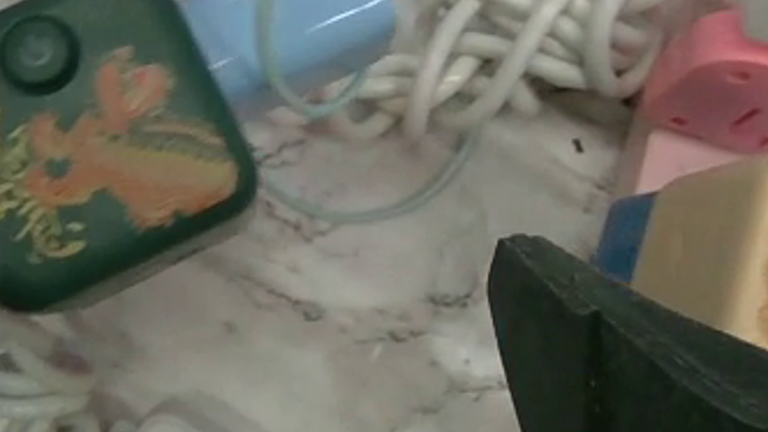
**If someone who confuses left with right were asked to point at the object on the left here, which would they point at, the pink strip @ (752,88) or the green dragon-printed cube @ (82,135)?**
the pink strip

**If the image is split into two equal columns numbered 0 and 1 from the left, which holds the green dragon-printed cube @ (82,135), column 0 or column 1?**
column 0

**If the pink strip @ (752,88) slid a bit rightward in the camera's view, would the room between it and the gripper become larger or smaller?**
larger

